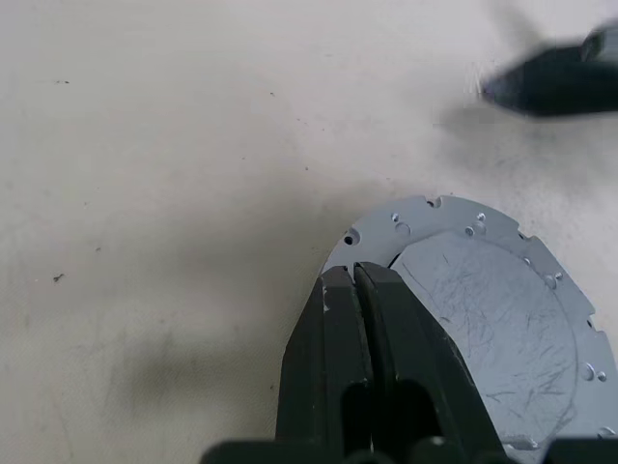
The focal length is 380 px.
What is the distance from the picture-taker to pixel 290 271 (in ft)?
0.44

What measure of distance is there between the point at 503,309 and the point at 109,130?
14.0cm

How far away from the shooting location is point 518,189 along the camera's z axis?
188mm

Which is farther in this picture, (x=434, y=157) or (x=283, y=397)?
(x=434, y=157)

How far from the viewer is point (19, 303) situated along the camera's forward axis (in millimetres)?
106

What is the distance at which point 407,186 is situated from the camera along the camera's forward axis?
0.17m

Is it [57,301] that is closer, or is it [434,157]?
[57,301]

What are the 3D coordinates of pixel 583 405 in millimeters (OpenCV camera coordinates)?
(74, 46, 101)

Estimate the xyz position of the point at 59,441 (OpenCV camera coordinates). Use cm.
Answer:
(-6.6, 5.4, 9.9)

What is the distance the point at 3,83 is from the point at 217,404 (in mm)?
126

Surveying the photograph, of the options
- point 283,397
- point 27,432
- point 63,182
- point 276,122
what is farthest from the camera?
point 276,122

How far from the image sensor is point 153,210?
4.97 inches

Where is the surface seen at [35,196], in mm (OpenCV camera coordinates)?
(-85, -12, 116)

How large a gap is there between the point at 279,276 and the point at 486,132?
0.14m

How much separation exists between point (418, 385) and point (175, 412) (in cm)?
7.9

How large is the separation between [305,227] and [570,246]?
138mm

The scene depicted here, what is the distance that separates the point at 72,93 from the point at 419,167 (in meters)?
0.14

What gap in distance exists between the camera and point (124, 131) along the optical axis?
0.13 meters

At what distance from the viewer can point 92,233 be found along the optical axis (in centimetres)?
11.8

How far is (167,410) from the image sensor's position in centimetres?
10.8

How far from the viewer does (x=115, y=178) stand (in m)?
0.13

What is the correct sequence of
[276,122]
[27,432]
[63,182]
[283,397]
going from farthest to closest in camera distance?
[276,122]
[63,182]
[27,432]
[283,397]

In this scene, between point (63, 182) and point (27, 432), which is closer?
point (27, 432)
